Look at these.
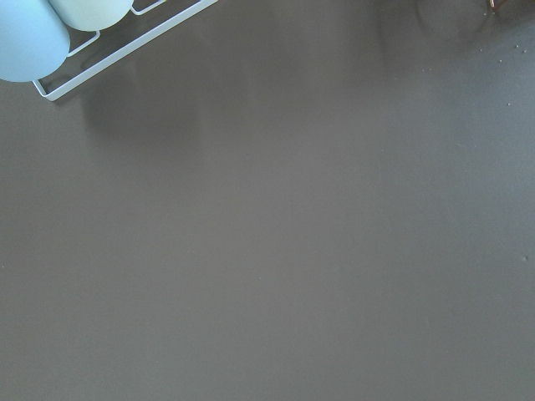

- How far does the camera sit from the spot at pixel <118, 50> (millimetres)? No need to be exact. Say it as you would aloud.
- Four hundred twenty-three millimetres
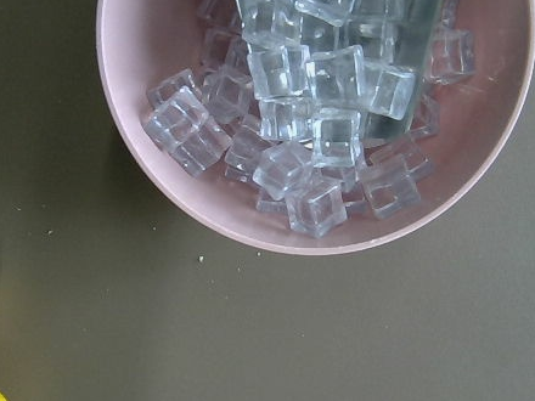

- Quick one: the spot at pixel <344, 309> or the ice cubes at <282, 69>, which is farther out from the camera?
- The spot at pixel <344, 309>
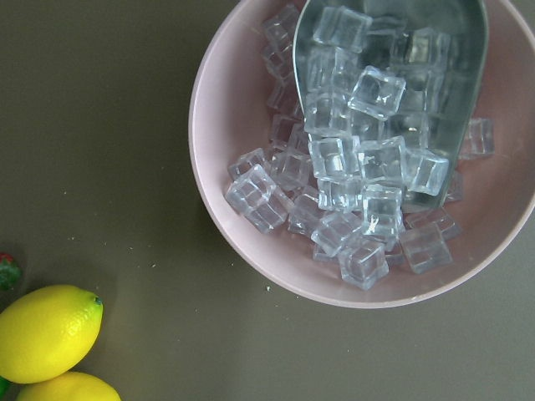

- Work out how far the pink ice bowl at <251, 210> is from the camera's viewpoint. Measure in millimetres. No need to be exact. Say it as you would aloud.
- Two hundred fifty-one millimetres
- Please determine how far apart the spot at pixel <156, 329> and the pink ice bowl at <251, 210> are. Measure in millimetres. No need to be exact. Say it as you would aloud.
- One hundred fifty-four millimetres
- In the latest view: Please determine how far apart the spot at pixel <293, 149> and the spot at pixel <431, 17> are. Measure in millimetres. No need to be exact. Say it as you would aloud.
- One hundred ten millimetres
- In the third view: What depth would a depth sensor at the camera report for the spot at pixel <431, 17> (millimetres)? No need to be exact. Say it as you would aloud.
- Two hundred seven millimetres
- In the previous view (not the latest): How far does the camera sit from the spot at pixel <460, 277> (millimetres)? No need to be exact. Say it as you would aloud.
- Three hundred sixty-four millimetres
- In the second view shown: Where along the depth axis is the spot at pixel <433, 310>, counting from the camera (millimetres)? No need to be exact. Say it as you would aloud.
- Three hundred sixty-five millimetres
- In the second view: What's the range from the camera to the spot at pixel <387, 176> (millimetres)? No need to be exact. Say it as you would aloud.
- Two hundred eighty-five millimetres
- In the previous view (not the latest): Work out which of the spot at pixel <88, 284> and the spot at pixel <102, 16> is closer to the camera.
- The spot at pixel <102, 16>
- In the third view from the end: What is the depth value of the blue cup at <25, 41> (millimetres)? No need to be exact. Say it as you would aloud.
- Three hundred seven millimetres
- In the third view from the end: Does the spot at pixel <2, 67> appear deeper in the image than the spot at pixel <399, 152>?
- No
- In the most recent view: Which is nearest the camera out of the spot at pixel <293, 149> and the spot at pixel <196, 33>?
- The spot at pixel <293, 149>
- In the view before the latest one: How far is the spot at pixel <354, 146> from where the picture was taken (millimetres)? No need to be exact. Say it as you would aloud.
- Two hundred sixty-nine millimetres
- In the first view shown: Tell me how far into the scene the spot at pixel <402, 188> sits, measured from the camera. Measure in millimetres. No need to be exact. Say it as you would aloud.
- Four hundred eighteen millimetres
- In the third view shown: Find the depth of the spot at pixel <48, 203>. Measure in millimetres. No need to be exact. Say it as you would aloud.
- Three hundred thirty millimetres
